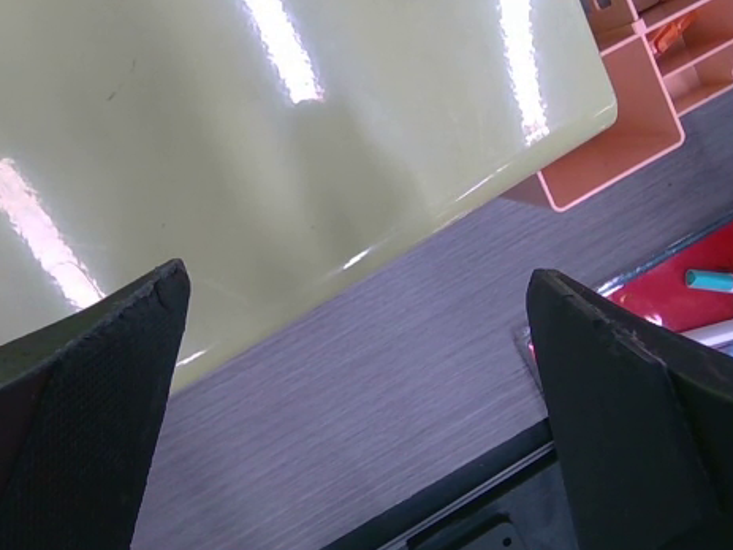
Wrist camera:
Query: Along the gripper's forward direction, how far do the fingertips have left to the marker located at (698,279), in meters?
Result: 0.139 m.
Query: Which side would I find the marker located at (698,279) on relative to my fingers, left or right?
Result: Right.
